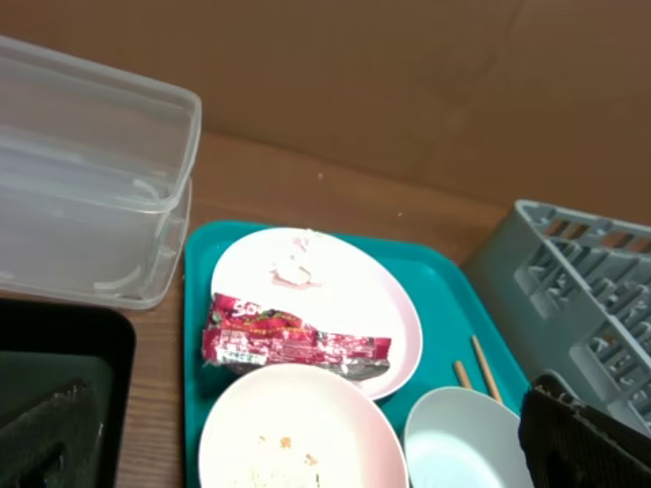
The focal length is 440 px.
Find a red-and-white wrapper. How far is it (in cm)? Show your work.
Location: (254, 338)
Opposite edges: (206, 327), (382, 373)
Size in pixels = sqrt((382 - 206)^2 + (373 - 327)^2) = 182 px
True size ≈ 12.9 cm
Distance = focal length * true size / size in pixels = 440 * 12.9 / 182 = 31.2 cm
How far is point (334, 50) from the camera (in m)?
0.521
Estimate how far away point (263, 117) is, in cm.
57.1
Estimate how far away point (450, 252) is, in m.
0.553
